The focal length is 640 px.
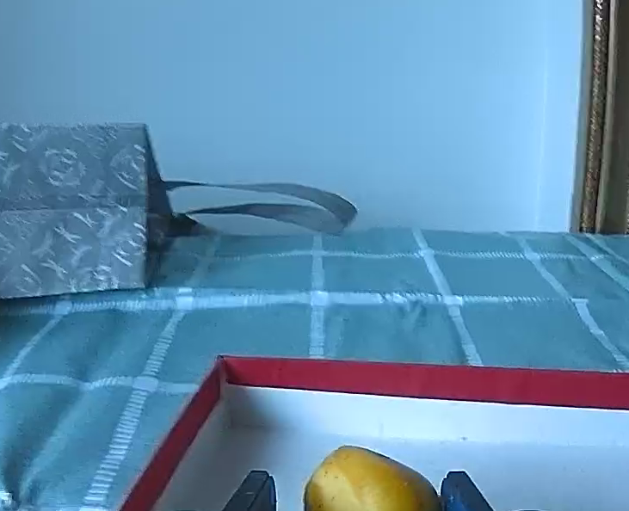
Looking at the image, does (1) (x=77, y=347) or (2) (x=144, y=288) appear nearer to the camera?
(1) (x=77, y=347)

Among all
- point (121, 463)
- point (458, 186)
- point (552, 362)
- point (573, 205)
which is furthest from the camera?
point (458, 186)

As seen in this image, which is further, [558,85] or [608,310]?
[558,85]

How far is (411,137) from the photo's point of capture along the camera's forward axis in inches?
27.94

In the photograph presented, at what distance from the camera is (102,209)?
44.3 cm

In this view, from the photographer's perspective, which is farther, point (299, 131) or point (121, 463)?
point (299, 131)

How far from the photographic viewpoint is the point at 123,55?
2.249ft

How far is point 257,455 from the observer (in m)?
0.26

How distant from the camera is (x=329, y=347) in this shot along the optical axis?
1.206 feet

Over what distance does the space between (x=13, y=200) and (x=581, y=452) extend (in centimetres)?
39.9

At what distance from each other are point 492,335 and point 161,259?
0.872 feet

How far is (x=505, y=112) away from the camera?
0.70 meters

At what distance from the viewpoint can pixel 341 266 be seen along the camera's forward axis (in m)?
0.50

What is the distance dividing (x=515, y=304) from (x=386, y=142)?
13.12 inches

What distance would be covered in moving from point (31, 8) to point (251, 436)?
0.62 metres

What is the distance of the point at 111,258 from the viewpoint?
1.438 ft

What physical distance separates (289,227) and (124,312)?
0.20 meters

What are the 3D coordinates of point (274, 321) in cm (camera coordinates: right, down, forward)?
(-2.5, 4.1, 40.3)

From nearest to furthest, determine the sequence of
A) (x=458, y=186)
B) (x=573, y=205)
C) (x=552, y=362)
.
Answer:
(x=552, y=362)
(x=573, y=205)
(x=458, y=186)

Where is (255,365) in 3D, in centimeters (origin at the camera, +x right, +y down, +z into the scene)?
(-2.7, 4.8, 28.3)

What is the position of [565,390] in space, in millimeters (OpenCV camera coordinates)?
(110, 58, 262)

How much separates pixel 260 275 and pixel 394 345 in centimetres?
14.0

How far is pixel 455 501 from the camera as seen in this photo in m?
0.12
